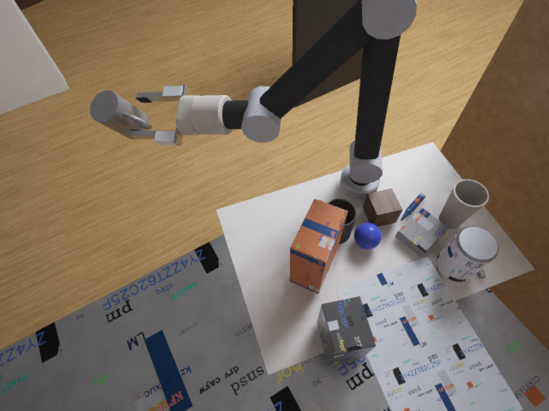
Please verify whether the lens is less than 0.3 m from the box at (316,245). Write 1 for yes and 0 for no.

0

How far into the scene is the cube at (382,207), counting from the camera? Use m. Roughly is fine. Leave out the unit.

0.74

Work out how far the cup at (459,209) is from the camera's viewpoint. Use m. Roughly is fine. Leave out the unit.

0.70

Point (90,408) or point (497,262), which one's closer?

point (90,408)

what is distance between the cube at (382,207) and the can at (467,253)
Use m. Roughly is fine. Leave out the unit.

0.18

What's the camera's distance to the can at (467,253)? Use m. Roughly is fine. Leave out the unit.

0.63

Which is nearer to the camera, would you say: point (427,345) or point (3,154)?

point (427,345)

Let me know the depth of point (241,327). Use m. Roughly is fine. Leave out the unit.

0.68

